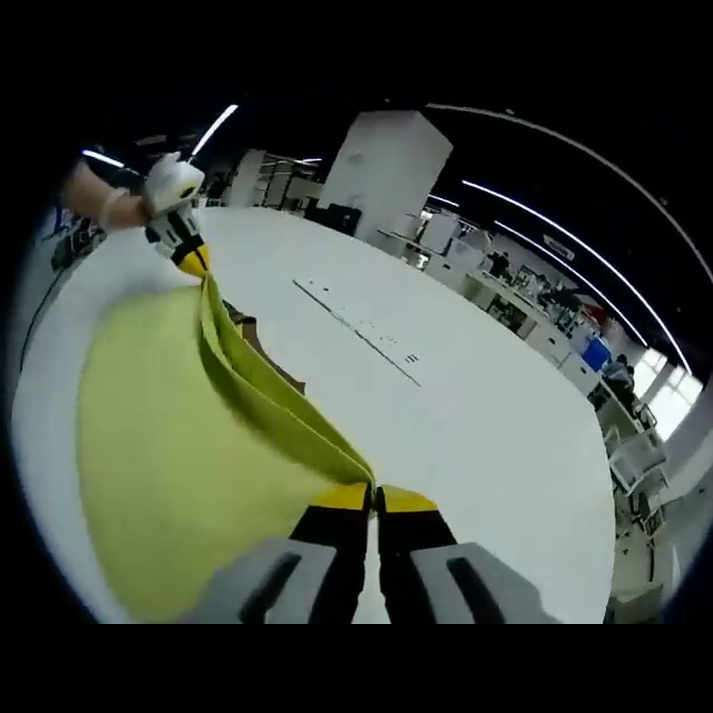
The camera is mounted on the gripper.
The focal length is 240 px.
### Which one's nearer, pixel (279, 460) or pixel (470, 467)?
pixel (279, 460)

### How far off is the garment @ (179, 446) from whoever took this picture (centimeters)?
11.6 cm

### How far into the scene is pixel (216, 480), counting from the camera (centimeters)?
11.3 cm

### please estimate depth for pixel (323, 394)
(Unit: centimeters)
20.5 cm

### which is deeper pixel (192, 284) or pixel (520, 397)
pixel (520, 397)

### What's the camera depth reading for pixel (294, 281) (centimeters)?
37.7 cm

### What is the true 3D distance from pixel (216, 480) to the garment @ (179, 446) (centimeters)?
3.9 cm

